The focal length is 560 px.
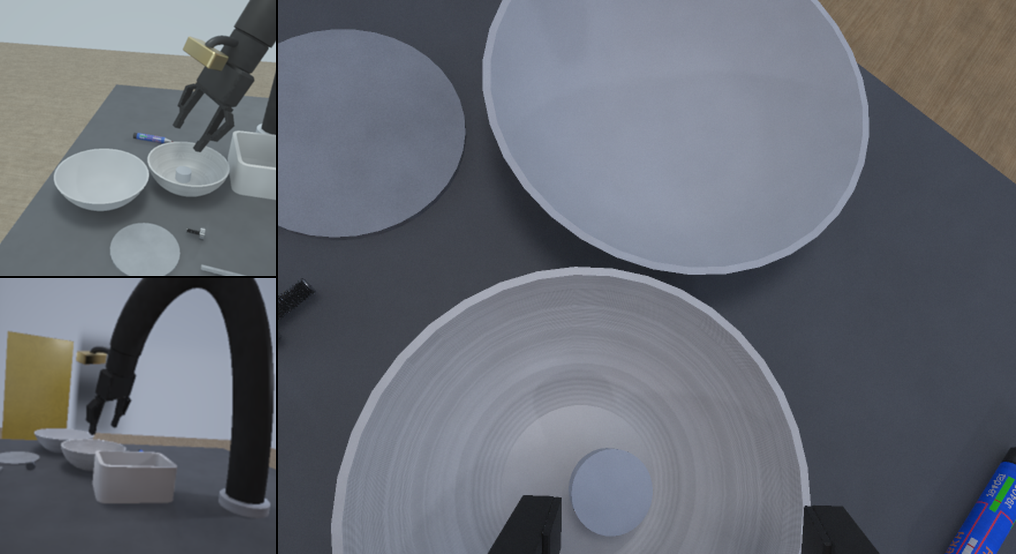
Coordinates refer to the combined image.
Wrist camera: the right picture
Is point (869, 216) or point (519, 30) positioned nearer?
point (519, 30)

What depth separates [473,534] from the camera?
0.708 feet

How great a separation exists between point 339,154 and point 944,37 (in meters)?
1.48

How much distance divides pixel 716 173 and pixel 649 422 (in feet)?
0.41

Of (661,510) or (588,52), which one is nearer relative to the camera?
(661,510)

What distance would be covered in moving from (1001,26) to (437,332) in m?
1.66

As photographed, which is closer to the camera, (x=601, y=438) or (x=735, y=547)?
(x=735, y=547)

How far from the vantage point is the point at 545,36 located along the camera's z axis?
0.844ft

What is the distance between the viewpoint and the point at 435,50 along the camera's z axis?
276mm

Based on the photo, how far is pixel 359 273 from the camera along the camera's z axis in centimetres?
24.1

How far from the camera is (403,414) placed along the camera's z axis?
0.20 m

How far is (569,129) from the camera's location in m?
0.27

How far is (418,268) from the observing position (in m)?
0.25

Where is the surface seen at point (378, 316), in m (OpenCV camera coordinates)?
(-0.114, 0.016, 0.237)

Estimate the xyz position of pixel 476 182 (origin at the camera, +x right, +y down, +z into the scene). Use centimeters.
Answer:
(-7.9, -4.4, 26.2)

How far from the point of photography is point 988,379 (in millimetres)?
284

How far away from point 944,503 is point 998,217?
159 millimetres

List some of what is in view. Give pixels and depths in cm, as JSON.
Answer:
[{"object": "cap", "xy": [610, 490], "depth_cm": 21.2}, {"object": "bowl", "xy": [562, 402], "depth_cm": 23.8}, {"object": "coaster", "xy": [362, 134], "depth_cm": 25.3}, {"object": "marker", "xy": [990, 513], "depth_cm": 25.0}]
